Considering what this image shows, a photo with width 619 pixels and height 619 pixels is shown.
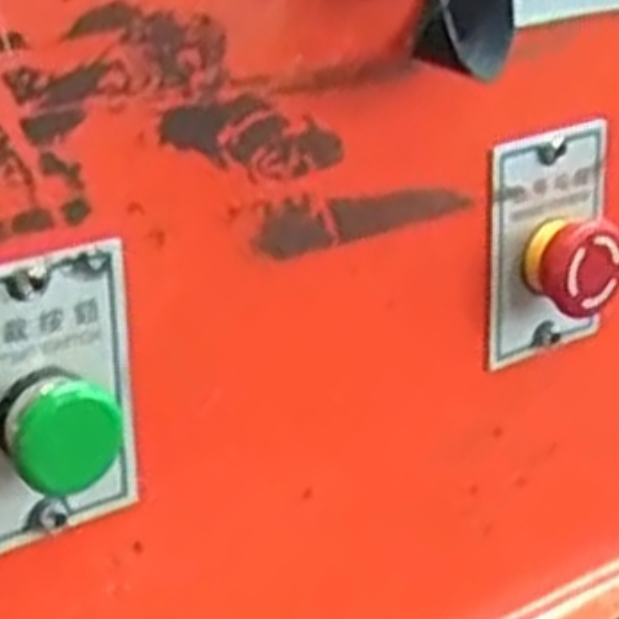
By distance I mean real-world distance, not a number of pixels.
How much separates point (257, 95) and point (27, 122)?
0.251 feet

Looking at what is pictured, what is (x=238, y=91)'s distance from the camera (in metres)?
0.425

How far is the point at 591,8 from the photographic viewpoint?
50.0cm

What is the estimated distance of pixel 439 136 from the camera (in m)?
0.479

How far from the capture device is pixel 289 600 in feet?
1.698

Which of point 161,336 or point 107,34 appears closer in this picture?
point 107,34

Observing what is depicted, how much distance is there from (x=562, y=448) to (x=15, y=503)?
0.832ft

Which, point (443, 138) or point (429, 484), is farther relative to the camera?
point (429, 484)

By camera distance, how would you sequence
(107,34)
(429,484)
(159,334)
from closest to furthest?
(107,34), (159,334), (429,484)

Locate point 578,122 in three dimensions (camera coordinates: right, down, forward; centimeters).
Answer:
(10.3, -7.2, 52.5)

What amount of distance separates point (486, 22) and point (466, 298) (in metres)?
0.116

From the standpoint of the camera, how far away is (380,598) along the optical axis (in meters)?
0.549

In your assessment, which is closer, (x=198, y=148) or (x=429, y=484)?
(x=198, y=148)

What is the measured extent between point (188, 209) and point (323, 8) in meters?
0.077

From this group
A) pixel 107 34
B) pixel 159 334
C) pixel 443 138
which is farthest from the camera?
pixel 443 138

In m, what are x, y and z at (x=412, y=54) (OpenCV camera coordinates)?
(0.034, -0.083, 0.445)

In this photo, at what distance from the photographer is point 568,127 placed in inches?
20.15

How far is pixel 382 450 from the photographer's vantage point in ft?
1.711

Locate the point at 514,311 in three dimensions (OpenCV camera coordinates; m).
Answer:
(0.079, 0.001, 0.535)

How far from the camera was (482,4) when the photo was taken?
0.442m

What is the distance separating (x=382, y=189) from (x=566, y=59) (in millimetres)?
97

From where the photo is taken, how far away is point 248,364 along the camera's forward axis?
462 millimetres

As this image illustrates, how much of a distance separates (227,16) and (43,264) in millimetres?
91
